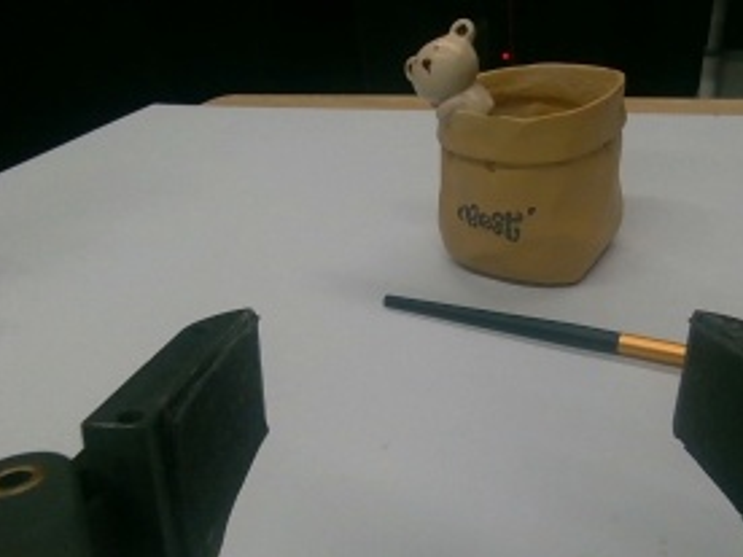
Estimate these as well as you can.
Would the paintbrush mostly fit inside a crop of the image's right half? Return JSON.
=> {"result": "yes"}
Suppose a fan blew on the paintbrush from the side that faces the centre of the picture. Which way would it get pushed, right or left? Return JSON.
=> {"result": "right"}
